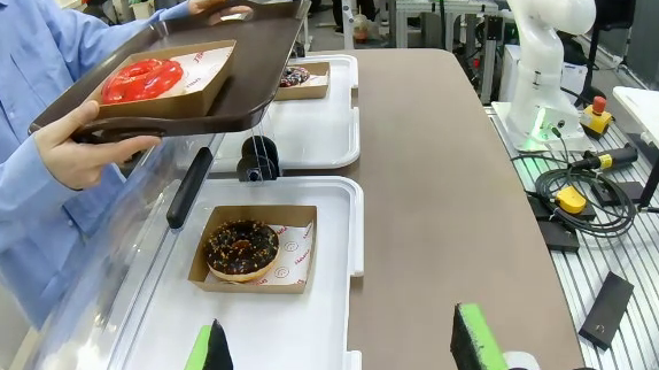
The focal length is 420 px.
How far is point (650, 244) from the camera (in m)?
0.62
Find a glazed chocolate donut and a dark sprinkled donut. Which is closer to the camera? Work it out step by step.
Glazed chocolate donut: pixel (240, 251), depth ≈ 49.8 cm
Dark sprinkled donut: pixel (299, 75), depth ≈ 87.6 cm
Comparison: 49.8 < 87.6
Closer to the camera: glazed chocolate donut
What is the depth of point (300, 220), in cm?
55.2
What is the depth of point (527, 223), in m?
0.52
